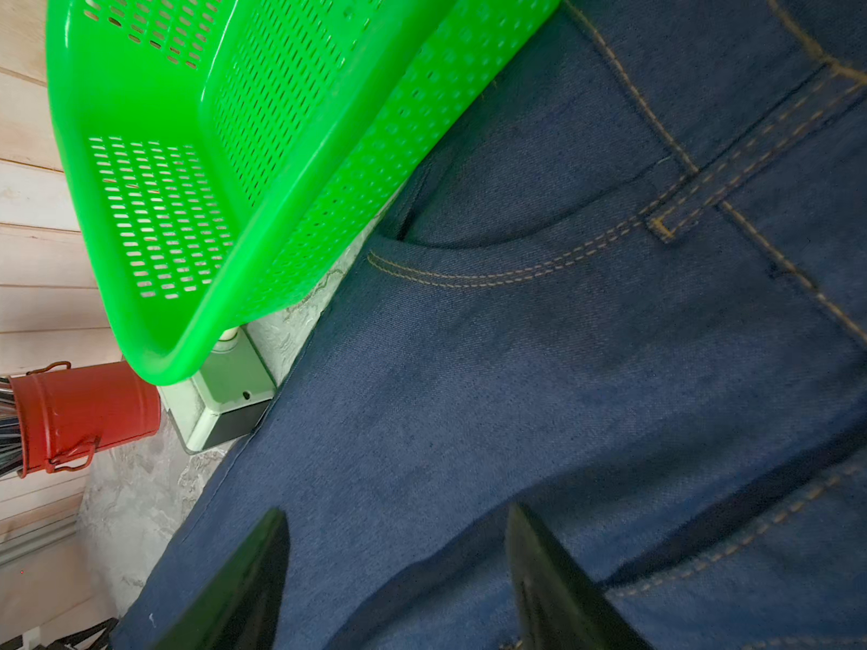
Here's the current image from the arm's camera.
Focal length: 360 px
To fix the centring error on the denim at pixel (627, 330), should the camera be rotated right or left?
right
If only the denim at pixel (627, 330) can be moved, which way, right or left, should it go in the camera image to line up with the gripper?
left
For a narrow frame that holds only half the photo, left or right, which half should go in so the part of the green basket at pixel (248, 120) is excluded?
right
